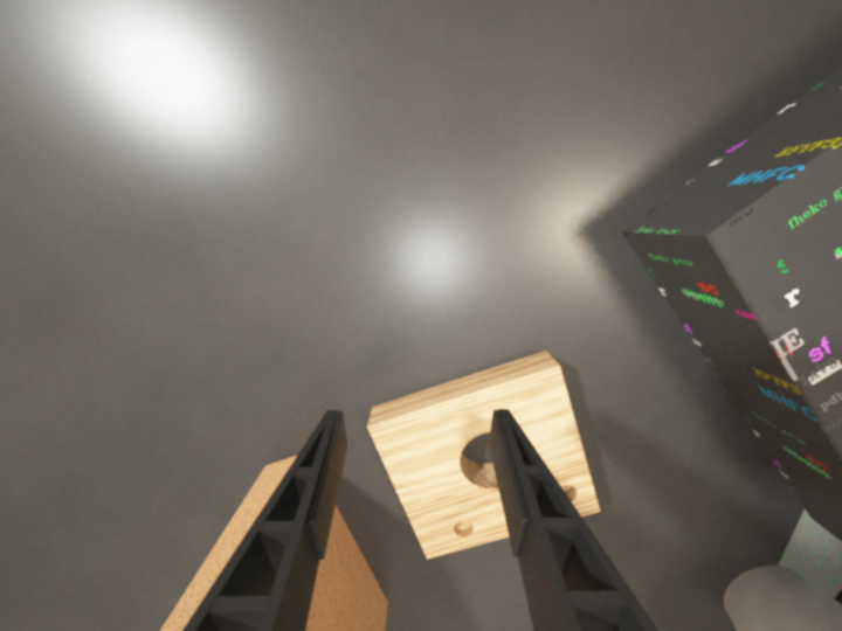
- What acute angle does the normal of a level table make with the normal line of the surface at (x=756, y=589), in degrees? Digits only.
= 78
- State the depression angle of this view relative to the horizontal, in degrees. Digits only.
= 75
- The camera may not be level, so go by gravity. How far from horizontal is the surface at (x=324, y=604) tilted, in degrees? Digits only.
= 90
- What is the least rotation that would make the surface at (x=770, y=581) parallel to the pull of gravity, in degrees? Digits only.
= 13
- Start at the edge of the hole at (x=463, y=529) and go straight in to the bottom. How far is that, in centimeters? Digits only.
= 0.4
